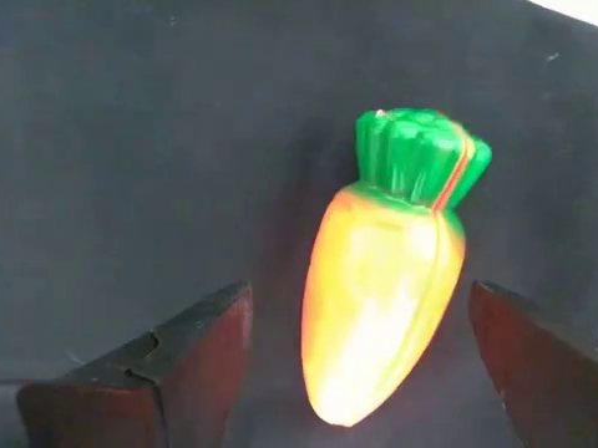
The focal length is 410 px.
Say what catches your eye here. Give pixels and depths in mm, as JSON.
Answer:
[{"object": "orange carrot", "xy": [385, 274], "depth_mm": 99}]

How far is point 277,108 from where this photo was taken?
118 millimetres

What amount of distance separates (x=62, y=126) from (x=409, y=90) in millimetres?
101

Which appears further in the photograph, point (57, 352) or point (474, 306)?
point (57, 352)

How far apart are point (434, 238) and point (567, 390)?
0.04 m

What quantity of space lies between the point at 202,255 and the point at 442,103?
8.6 centimetres

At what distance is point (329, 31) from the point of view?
0.11m

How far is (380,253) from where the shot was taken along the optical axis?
0.10m

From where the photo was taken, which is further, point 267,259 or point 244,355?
point 267,259

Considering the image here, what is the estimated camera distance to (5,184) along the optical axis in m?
0.13

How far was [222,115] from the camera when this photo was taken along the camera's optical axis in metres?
0.12

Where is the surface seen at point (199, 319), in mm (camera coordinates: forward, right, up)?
(81, -19, -19)

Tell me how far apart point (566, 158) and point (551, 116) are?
0.54 inches

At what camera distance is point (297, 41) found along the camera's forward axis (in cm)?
11.3

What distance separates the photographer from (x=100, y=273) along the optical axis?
0.13 metres

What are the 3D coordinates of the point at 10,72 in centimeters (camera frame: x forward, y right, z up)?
(12.0, -8.1, 4.3)

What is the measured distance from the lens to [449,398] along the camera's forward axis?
135 millimetres

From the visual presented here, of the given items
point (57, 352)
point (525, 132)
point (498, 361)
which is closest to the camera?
point (498, 361)
